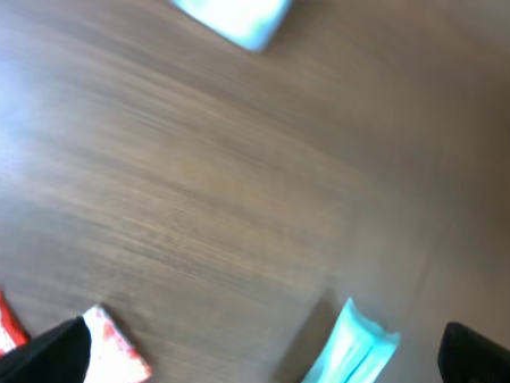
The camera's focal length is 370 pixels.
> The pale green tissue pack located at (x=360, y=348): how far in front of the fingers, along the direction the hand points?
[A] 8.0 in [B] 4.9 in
[A]
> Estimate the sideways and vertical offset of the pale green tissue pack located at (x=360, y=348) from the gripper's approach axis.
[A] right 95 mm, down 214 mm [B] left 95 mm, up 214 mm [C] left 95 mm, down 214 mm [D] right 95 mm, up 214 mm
[A]
